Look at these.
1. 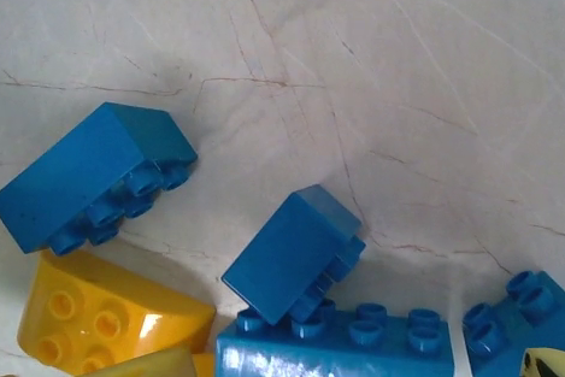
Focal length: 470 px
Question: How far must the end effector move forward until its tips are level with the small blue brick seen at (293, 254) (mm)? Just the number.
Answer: 35

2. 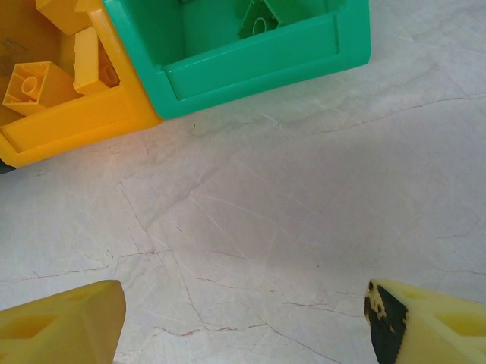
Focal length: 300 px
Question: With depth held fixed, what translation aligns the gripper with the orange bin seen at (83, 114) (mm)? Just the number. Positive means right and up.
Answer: [-98, +30]

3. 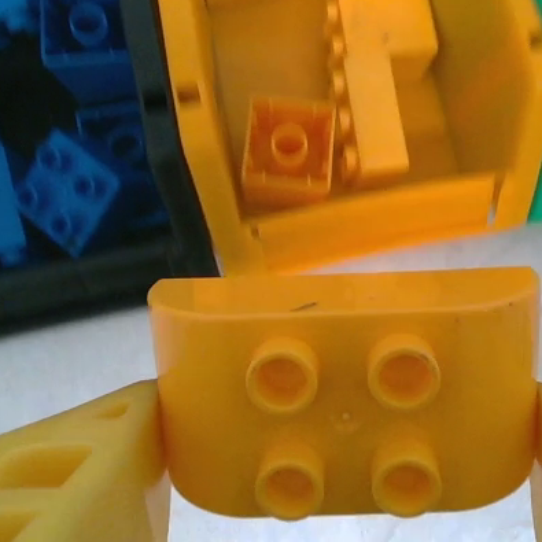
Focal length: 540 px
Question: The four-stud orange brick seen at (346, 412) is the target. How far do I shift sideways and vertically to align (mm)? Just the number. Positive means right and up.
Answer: [-1, +14]

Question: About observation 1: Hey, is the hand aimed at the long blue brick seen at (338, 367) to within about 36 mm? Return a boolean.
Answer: true

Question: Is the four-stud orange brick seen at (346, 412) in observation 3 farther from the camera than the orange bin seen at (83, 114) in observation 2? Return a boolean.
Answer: false

